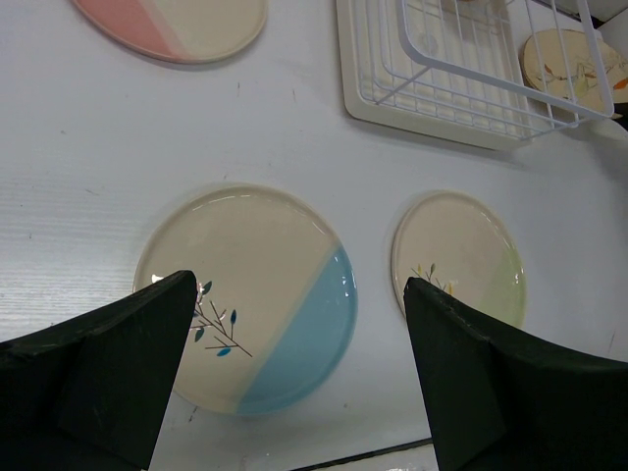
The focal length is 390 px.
> Estimate the camera's range to point column 147, row 237. Measure in millimetres. Return JSON.
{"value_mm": 331}
> distance from point column 430, row 245 to point column 147, row 237, in millimetres? Return JSON.
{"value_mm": 308}
> How far away from the viewer does point column 97, row 74 sit, in millimetres? Return JSON.
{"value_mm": 344}
> From point column 374, row 346, how far is point column 394, row 255, in millimetres? Return JSON.
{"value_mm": 102}
